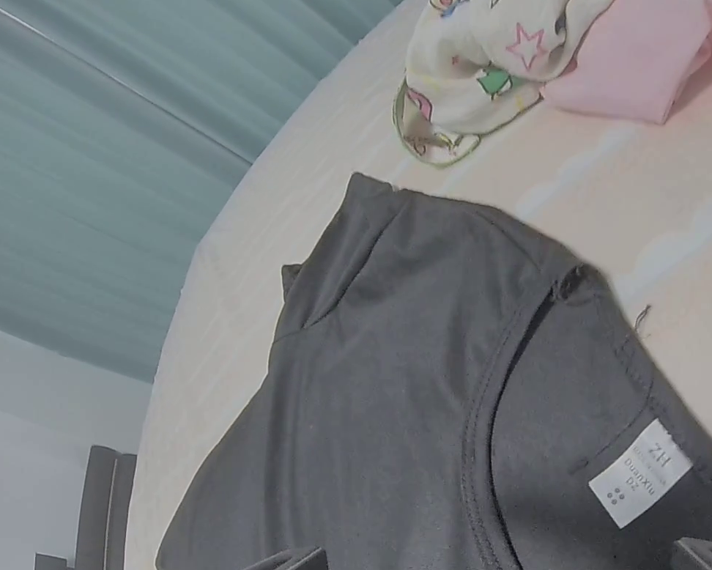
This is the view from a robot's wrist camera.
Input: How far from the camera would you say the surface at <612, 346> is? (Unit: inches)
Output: 4.4 in
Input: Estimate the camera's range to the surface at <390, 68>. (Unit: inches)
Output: 22.2 in
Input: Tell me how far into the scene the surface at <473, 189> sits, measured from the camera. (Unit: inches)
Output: 9.1 in
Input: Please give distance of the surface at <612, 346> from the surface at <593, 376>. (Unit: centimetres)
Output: 1.3 cm
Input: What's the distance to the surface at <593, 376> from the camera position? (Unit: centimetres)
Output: 11.3 cm
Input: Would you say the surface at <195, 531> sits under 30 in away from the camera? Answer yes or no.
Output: yes
